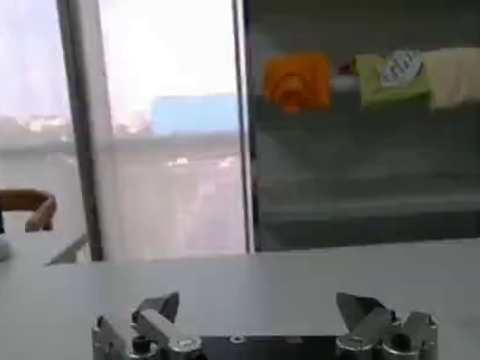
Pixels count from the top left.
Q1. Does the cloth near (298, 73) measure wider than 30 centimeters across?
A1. no

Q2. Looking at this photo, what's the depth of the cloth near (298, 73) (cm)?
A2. ~106.1 centimeters

